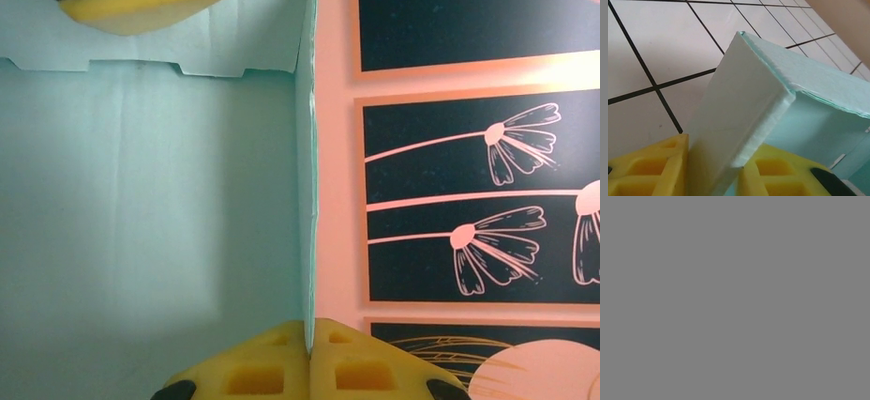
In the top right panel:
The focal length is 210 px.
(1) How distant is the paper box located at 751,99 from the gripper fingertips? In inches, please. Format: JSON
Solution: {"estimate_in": 1.5}
